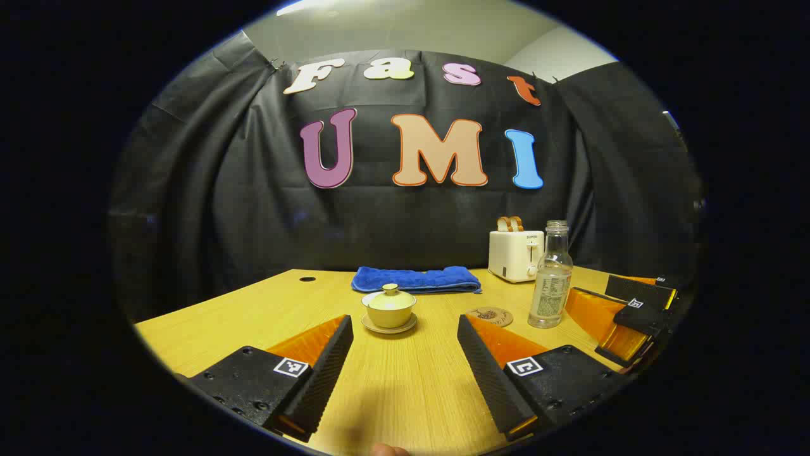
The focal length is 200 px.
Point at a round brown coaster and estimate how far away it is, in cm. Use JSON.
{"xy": [490, 315], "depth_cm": 30.6}
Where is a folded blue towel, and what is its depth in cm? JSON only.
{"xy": [415, 279], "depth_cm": 47.2}
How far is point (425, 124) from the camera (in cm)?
61.7
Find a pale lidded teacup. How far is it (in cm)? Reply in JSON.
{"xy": [389, 306], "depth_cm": 26.1}
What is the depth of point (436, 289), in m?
0.457
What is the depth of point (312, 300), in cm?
39.7
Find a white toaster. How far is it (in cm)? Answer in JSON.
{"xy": [515, 254], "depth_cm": 47.2}
